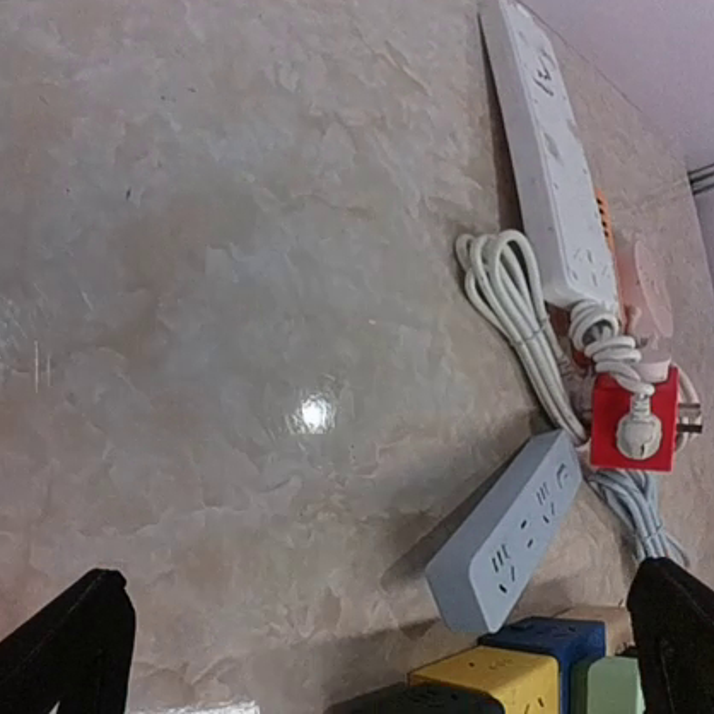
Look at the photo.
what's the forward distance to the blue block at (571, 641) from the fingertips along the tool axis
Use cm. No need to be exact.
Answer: 12 cm.
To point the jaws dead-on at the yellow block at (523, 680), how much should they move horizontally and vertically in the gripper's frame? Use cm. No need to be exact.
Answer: Go 8 cm to the right and 20 cm down.
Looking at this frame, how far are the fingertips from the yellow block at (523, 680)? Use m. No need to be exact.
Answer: It measures 0.23 m.
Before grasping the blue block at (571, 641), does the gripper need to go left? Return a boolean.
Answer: False
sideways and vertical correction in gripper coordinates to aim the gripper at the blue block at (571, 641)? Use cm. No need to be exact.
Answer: In gripper coordinates, pointing the fingers straight at the blue block at (571, 641) calls for a shift of 11 cm to the right and 22 cm down.
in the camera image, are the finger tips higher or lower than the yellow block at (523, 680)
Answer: In the camera image, the finger tips appear higher than the yellow block at (523, 680).
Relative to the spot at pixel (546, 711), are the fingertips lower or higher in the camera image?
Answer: In the camera image, the fingertips appear higher than the spot at pixel (546, 711).
